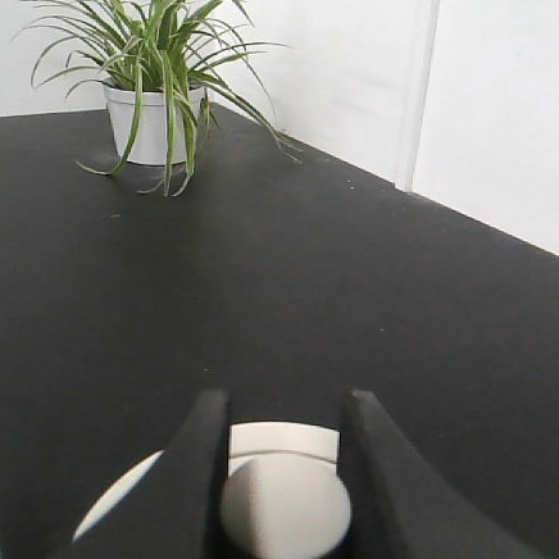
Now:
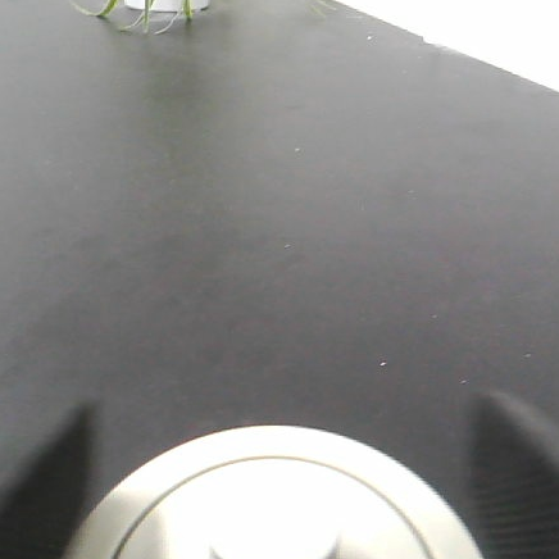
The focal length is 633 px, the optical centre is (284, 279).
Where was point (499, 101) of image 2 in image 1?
[492, 259]
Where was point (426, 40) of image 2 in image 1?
[398, 187]
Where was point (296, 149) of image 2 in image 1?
[378, 327]
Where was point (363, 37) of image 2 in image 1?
[347, 187]
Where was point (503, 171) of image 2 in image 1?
[536, 335]
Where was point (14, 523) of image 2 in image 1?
on the gripper
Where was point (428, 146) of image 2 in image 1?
[470, 314]
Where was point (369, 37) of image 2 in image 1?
[352, 187]
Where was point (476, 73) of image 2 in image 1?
[458, 227]
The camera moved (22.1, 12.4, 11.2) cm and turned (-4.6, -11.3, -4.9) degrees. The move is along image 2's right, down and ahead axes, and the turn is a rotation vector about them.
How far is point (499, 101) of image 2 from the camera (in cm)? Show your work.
In image 1: (492, 259)
Lens distortion: small
Without the rotation = (492, 259) rotated by (4.6, 11.3, 4.9) degrees = (647, 229)
Parallax in x = 647 - 499 = 148 px
Pixels from centre = 647 - 284 = 363 px
Depth = (focal length × move right - pixels from centre × move ahead) / parallax = (633 × 22.1 - 363 × 11.2) / 148 = (13989.3 - 4065.6) / 148 = 9923.7 / 148 = 67.1 cm
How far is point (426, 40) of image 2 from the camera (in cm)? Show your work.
In image 1: (398, 187)
Lens distortion: small
Without the rotation = (398, 187) rotated by (4.6, 11.3, 4.9) degrees = (547, 144)
Parallax in x = 547 - 426 = 121 px
Pixels from centre = 547 - 284 = 263 px
Depth = (focal length × move right - pixels from centre × move ahead) / parallax = (633 × 22.1 - 263 × 11.2) / 121 = (13989.3 - 2945.6) / 121 = 11043.7 / 121 = 91.3 cm
